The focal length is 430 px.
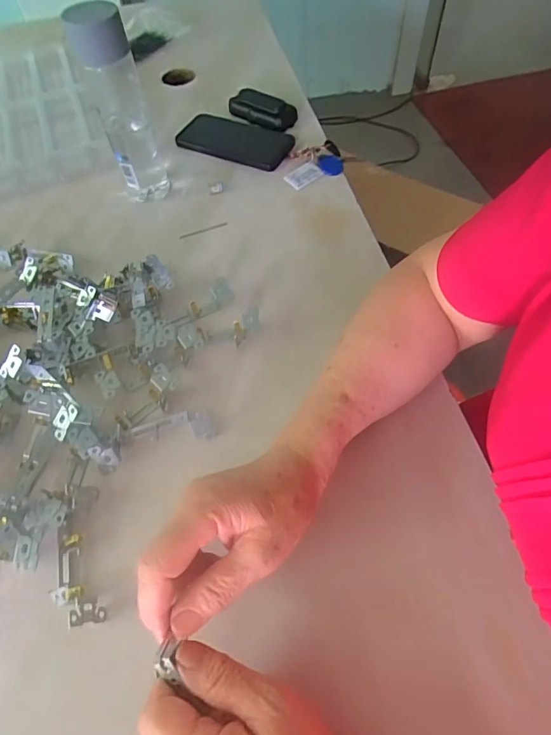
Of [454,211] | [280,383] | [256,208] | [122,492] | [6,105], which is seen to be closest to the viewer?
[122,492]

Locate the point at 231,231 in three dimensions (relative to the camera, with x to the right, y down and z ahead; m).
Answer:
(-0.055, -0.170, 0.540)

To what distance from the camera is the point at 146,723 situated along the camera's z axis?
0.233 metres

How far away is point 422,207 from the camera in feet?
4.003

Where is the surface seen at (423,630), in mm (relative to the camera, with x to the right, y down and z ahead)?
(109, 194, 319)

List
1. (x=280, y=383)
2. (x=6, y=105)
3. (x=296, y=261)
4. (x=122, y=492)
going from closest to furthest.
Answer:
(x=122, y=492) → (x=280, y=383) → (x=296, y=261) → (x=6, y=105)

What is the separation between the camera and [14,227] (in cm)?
58.3

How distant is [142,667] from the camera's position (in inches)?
12.26

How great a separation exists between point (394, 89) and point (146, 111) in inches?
86.86

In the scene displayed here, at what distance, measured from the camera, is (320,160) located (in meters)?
0.600

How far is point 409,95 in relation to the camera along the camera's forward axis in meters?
2.225

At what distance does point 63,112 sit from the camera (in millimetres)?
658

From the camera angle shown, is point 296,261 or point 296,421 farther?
point 296,261

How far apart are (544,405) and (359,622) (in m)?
0.207

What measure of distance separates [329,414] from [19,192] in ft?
1.833

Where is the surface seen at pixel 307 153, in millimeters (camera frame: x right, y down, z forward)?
(45, -300, 605)

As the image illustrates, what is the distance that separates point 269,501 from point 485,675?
197 mm

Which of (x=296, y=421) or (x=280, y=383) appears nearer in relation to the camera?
(x=296, y=421)

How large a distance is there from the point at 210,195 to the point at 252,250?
0.442 ft

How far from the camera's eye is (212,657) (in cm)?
25.1

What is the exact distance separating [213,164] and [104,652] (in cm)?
58.8

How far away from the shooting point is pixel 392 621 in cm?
32.4

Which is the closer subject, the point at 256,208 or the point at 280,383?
the point at 280,383
